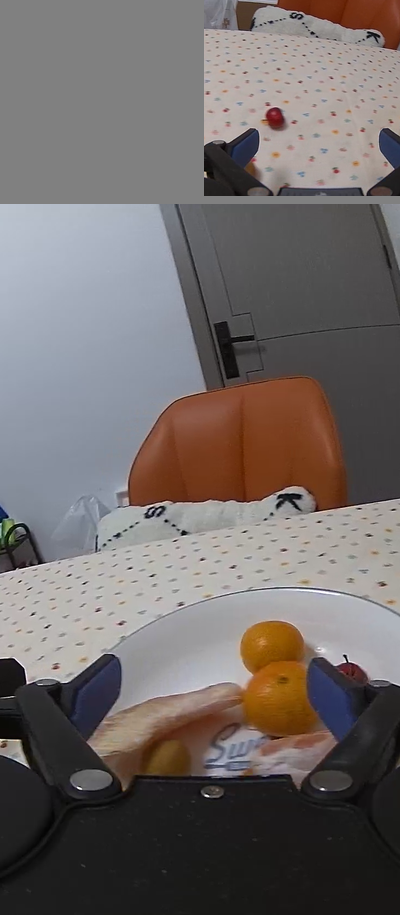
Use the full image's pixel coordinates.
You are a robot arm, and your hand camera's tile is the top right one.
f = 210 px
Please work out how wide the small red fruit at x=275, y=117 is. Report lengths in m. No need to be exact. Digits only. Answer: 0.02
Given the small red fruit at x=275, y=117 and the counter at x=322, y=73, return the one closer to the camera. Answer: small red fruit
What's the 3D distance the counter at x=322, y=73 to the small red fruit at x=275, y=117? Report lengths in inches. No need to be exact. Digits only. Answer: 6
